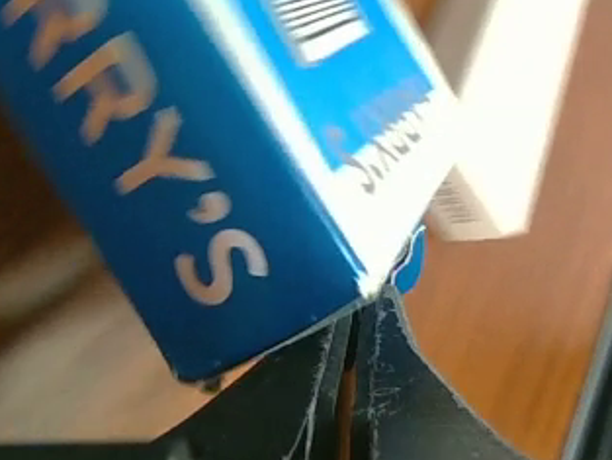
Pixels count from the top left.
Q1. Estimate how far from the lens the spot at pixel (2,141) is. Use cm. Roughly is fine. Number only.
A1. 18

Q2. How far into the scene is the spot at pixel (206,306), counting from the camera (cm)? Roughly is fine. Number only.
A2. 12

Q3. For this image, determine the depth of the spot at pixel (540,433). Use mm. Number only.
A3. 362

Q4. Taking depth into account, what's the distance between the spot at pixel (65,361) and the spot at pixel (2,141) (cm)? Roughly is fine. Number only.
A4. 5

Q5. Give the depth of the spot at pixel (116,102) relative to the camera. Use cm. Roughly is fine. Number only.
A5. 12

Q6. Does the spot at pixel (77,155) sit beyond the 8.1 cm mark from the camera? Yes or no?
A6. yes

